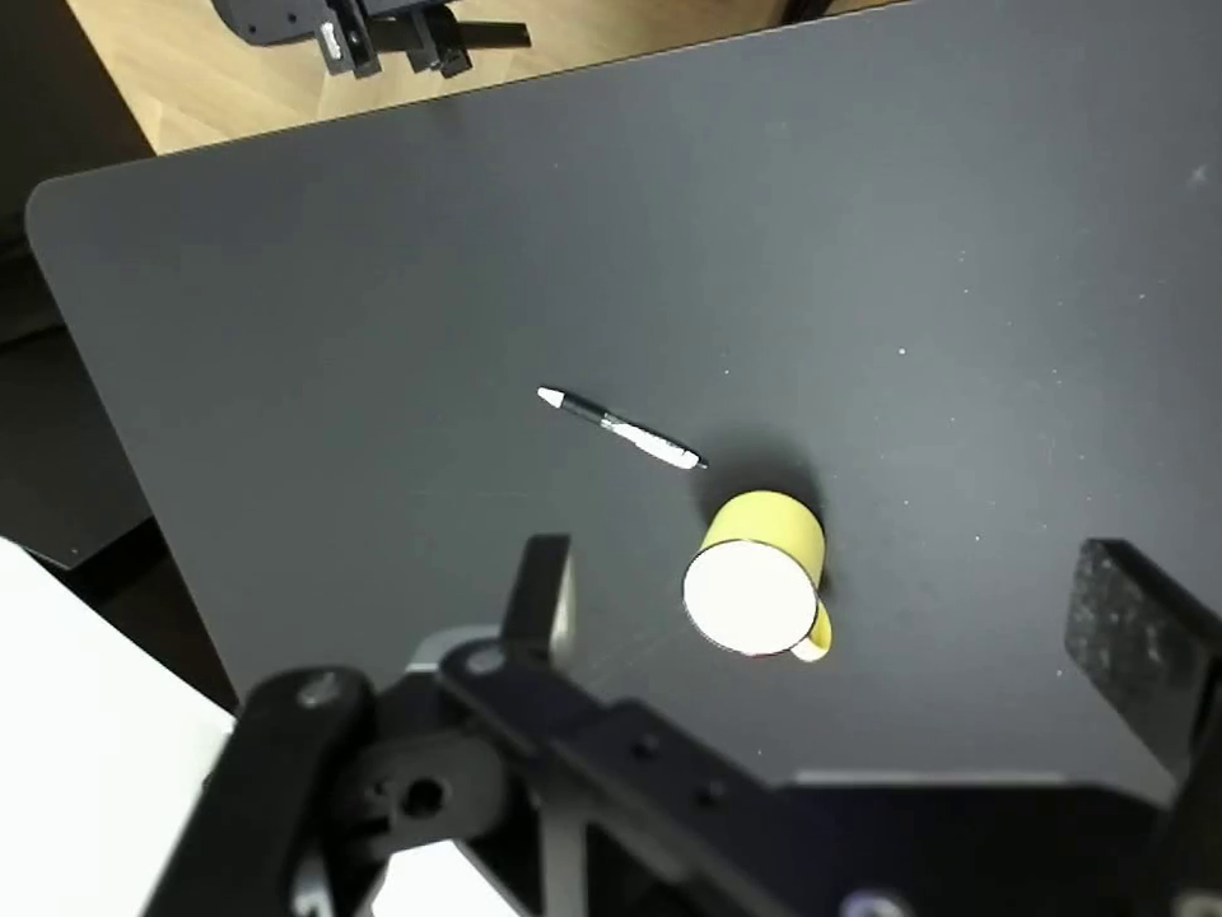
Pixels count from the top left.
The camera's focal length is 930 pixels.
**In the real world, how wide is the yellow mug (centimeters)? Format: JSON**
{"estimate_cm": 9.6}

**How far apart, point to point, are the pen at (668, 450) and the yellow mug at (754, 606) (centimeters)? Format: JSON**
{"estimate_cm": 13.7}

